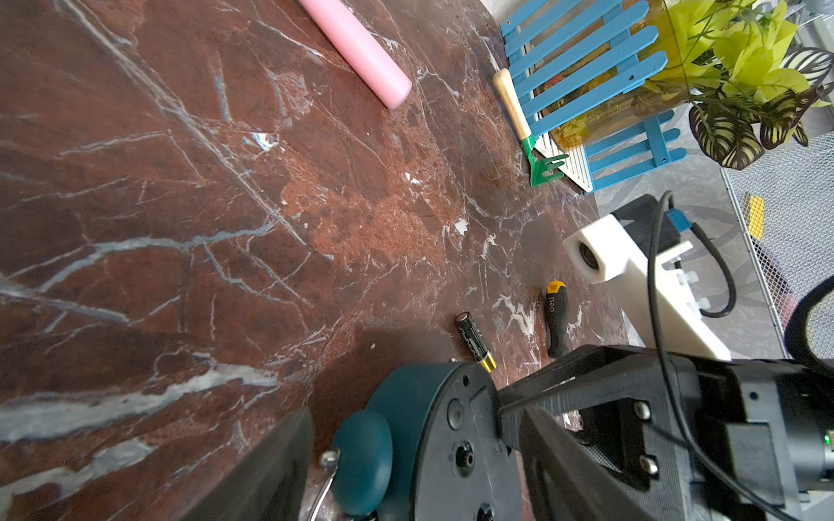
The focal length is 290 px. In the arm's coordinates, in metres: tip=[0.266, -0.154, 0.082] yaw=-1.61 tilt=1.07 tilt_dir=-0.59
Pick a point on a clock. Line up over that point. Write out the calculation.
Clock: pixel (406, 401)
Where the gripper would land: (311, 410)
Error right in the image ≈ 0.027 m
Error up in the image ≈ 0.004 m
Image right, in the arm's axes = (cos(yaw), sin(yaw)) = (cos(-1.61), sin(-1.61)) = (-0.039, -0.999)
Image up, in the arm's axes = (-sin(yaw), cos(yaw)) = (0.999, -0.039)
Move = error right × image right + error up × image up = 0.027 × (-0.039, -0.999) + 0.004 × (0.999, -0.039) = (0.003, -0.027) m
Goal = tip + move = (0.266, -0.154) + (0.003, -0.027) = (0.269, -0.181) m
Distance to move = √(0.003² + (-0.027)²) = 0.027 m
Lined up before the move (within 0.02 m)? 0.027 ≥ 0.02, so no
